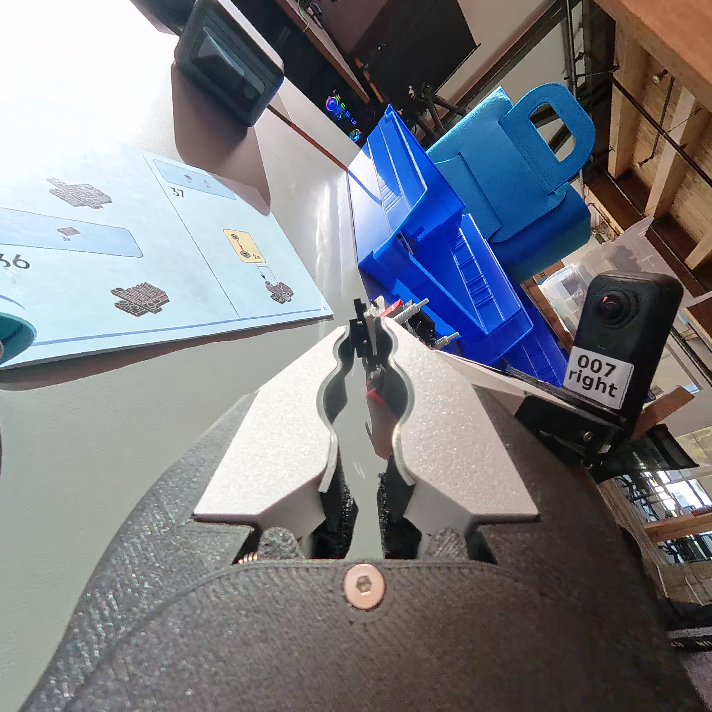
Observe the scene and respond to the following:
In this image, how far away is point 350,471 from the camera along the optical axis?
0.646 ft

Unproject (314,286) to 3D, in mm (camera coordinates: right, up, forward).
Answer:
(-33, 57, 274)

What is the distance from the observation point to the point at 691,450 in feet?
15.586

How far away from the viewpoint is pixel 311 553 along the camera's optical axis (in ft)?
0.489

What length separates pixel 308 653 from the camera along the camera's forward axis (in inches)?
1.70

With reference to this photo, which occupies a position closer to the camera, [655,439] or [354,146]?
[354,146]

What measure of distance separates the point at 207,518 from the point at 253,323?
0.480 ft

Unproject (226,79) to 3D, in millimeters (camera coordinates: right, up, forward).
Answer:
(-112, 241, 297)

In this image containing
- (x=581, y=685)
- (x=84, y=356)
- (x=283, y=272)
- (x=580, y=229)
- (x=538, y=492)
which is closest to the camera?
(x=581, y=685)

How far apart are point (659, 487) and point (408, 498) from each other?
648.8 centimetres

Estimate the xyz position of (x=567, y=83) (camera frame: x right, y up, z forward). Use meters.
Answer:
(3.132, 4.025, 4.922)

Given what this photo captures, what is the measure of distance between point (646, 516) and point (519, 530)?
6.254m

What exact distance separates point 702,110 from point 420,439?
19.911 feet

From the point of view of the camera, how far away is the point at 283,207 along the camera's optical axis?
305 millimetres

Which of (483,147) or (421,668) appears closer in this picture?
(421,668)

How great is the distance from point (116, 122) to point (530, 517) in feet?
0.914

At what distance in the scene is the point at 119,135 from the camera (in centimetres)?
19.7

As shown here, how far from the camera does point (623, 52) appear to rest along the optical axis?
413.0 centimetres

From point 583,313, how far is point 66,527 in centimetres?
27.4

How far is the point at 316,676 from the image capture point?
41 millimetres

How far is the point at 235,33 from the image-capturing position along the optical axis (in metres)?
0.276

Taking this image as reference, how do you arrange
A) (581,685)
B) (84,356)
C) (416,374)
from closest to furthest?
1. (581,685)
2. (416,374)
3. (84,356)

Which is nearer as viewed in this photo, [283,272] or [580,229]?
[283,272]
